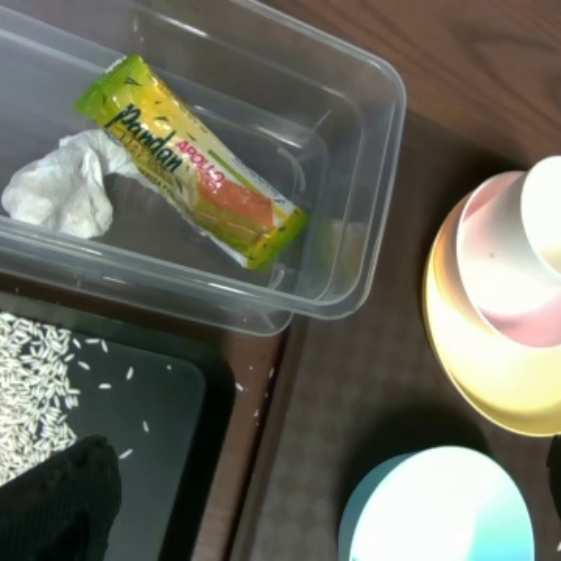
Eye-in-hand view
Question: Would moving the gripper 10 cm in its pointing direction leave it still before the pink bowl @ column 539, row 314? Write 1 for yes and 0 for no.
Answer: 1

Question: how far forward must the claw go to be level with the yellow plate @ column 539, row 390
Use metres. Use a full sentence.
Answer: The fingertips would draw level with the yellow plate @ column 539, row 390 after a forward move of 0.230 m.

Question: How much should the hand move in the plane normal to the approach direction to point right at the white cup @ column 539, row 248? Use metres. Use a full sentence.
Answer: In gripper coordinates, pointing the fingers straight at the white cup @ column 539, row 248 calls for a shift of 0.121 m to the right and 0.040 m down.

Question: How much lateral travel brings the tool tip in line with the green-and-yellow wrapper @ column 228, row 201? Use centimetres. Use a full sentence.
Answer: The side offset from the fingertips to the green-and-yellow wrapper @ column 228, row 201 works out to 6.1 cm to the left.

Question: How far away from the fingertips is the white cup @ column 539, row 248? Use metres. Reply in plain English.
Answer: Straight-line range from the fingertips to the white cup @ column 539, row 248: 0.238 m.

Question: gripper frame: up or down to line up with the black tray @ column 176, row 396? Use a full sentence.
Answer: To aim directly at the black tray @ column 176, row 396, the end effector must shift, in its own frame, down.

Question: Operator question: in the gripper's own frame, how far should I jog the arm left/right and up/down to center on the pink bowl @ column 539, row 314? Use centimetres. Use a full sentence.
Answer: The in-plane displacement from the gripper axis to the pink bowl @ column 539, row 314 amounts to 14.7 cm to the right and 10.6 cm down.

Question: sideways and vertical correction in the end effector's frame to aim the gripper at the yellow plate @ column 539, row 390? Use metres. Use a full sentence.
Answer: To line the gripper up with the yellow plate @ column 539, row 390 in its own frame, it should move 0.154 m to the right and 0.165 m down.

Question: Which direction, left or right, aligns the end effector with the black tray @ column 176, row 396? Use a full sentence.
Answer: To grasp the black tray @ column 176, row 396, the jaws have to slide left.

